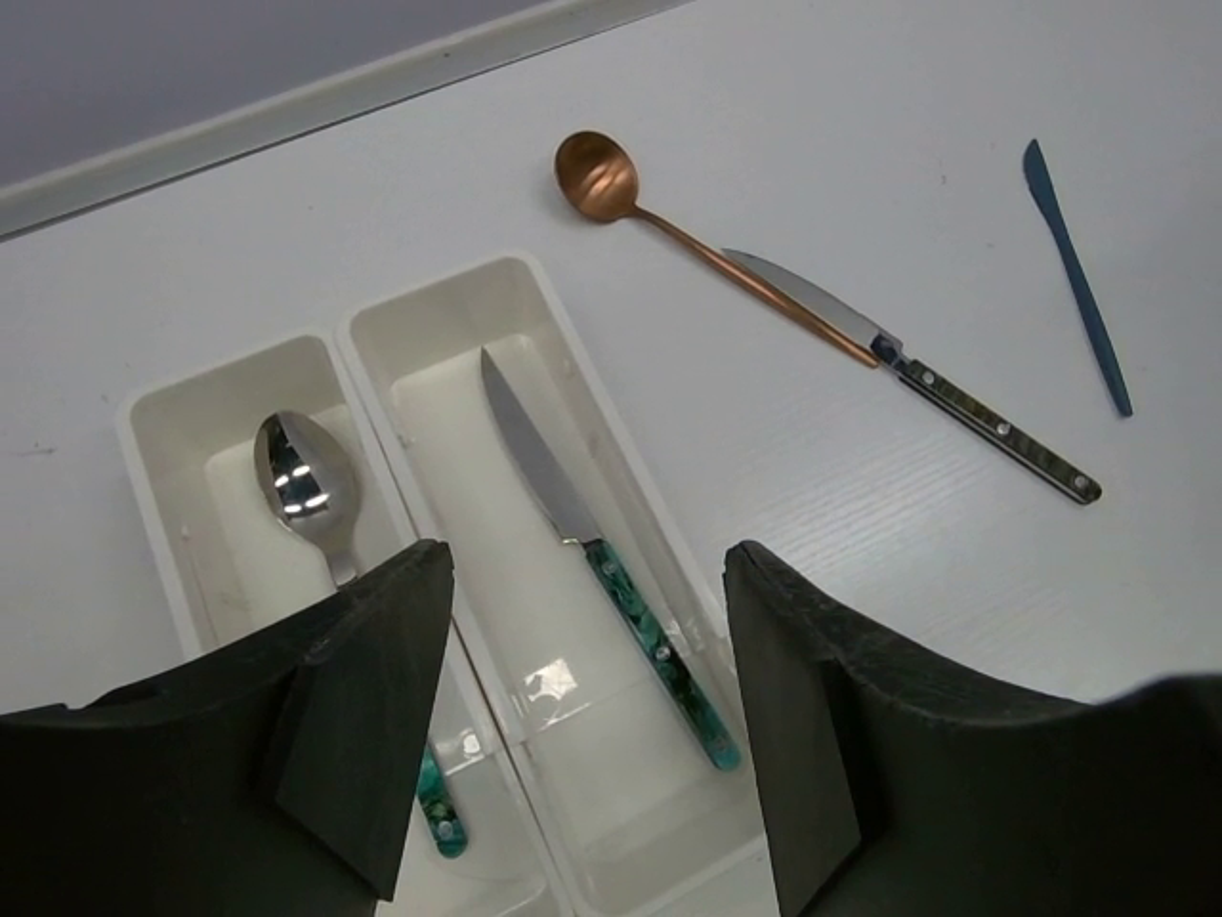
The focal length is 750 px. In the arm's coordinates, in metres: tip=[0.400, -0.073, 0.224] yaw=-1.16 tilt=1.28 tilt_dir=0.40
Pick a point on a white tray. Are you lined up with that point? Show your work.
White tray: pixel (642, 822)
Going straight down, the gripper lands at: (597, 676)
Offset right in the image ~ 0.019 m
Offset up in the image ~ -0.061 m
Image right, in the arm's axes = (cos(yaw), sin(yaw)) = (cos(-1.16), sin(-1.16)) = (0.399, -0.917)
Image up, in the arm's axes = (-sin(yaw), cos(yaw)) = (0.917, 0.399)
Move = offset right * image right + offset up * image up = 0.019 * (0.399, -0.917) + (-0.061) * (0.917, 0.399) = (-0.048, -0.042) m
Goal = tip + move = (0.400, -0.073) + (-0.048, -0.042) = (0.352, -0.115) m
Length of the move = sqrt((-0.048)**2 + (-0.042)**2) = 0.064 m
Lined up (within 0.02 m)? 0.064 >= 0.02, so no
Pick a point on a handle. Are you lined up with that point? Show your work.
Handle: pixel (604, 562)
Going straight down, the gripper lands at: (597, 676)
Offset right in the image ~ 0.004 m
Offset up in the image ~ 0.051 m
Image right, in the arm's axes = (cos(yaw), sin(yaw)) = (cos(-1.16), sin(-1.16)) = (0.399, -0.917)
Image up, in the arm's axes = (-sin(yaw), cos(yaw)) = (0.917, 0.399)
Move = offset right * image right + offset up * image up = 0.004 * (0.399, -0.917) + 0.051 * (0.917, 0.399) = (0.048, 0.017) m
Goal = tip + move = (0.400, -0.073) + (0.048, 0.017) = (0.448, -0.056) m
Length of the move = sqrt(0.048**2 + 0.017**2) = 0.051 m
Lined up (within 0.02 m)? 0.051 >= 0.02, so no
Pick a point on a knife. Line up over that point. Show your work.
Knife: pixel (562, 505)
Going straight down, the gripper lands at: (597, 676)
Offset right in the image ~ -0.017 m
Offset up in the image ~ 0.081 m
Image right, in the arm's axes = (cos(yaw), sin(yaw)) = (cos(-1.16), sin(-1.16)) = (0.399, -0.917)
Image up, in the arm's axes = (-sin(yaw), cos(yaw)) = (0.917, 0.399)
Move = offset right * image right + offset up * image up = -0.017 * (0.399, -0.917) + 0.081 * (0.917, 0.399) = (0.067, 0.048) m
Goal = tip + move = (0.400, -0.073) + (0.067, 0.048) = (0.467, -0.025) m
Length of the move = sqrt(0.067**2 + 0.048**2) = 0.082 m
Lined up to begin with (within 0.02 m)? 0.082 >= 0.02, so no
